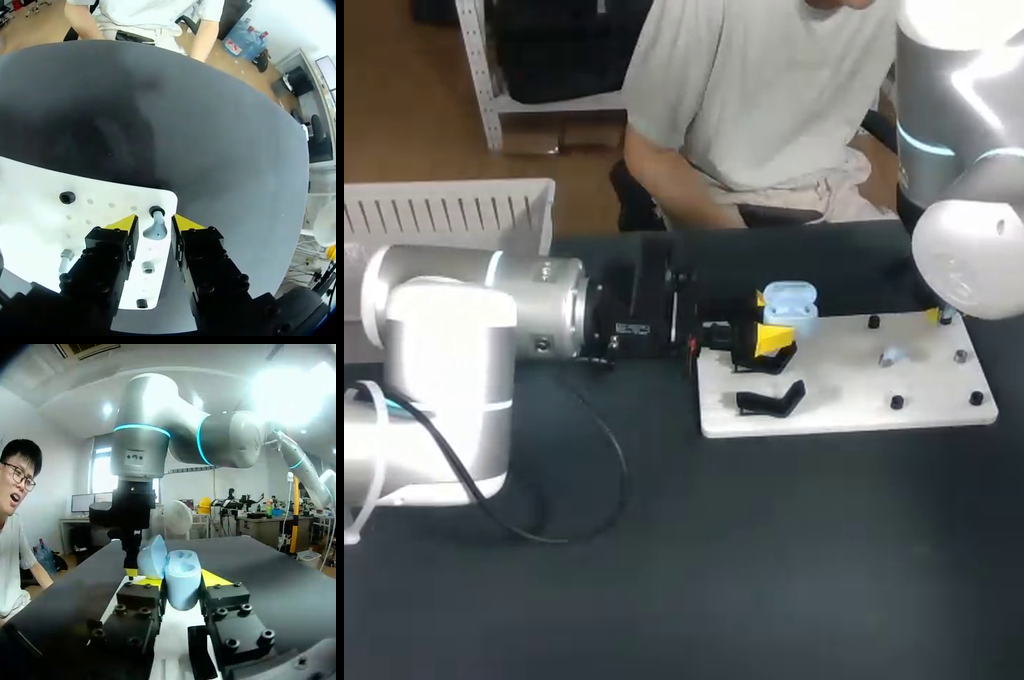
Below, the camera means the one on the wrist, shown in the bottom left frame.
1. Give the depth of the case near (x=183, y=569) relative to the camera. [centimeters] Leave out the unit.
10.4
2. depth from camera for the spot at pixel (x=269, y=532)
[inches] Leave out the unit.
51.1
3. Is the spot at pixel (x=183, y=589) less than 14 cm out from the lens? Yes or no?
yes
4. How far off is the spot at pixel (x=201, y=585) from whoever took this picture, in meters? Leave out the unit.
0.100
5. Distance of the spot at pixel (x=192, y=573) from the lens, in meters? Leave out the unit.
0.098
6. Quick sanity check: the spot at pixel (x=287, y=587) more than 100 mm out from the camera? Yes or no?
yes
